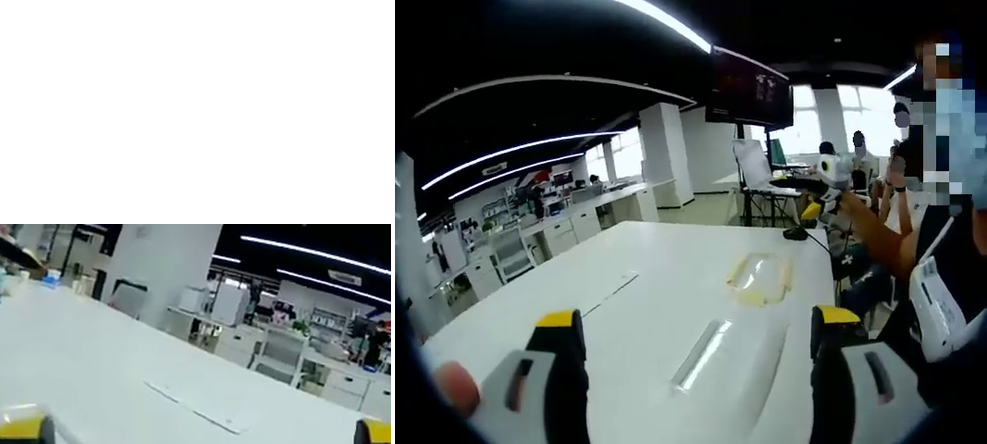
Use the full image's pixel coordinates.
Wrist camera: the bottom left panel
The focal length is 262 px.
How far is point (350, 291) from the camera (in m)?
5.454
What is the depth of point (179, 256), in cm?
344.3
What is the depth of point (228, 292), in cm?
287.5
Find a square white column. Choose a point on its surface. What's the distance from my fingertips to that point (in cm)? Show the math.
Where the fingertips would meet: pixel (222, 416), depth ≈ 12.8 cm
Square white column: pixel (168, 244), depth ≈ 330.7 cm
Ahead = object depth - fingertip depth = 330.7 - 12.8 = 317.9 cm
Right of the fingertips ≈ -43.9 cm
Down from the fingertips ≈ -90.2 cm
Distance = sqrt(ahead^2 + right^2 + down^2) = sqrt(317.9^2 + (-43.9)^2 + (-90.2)^2) = 333.4 cm
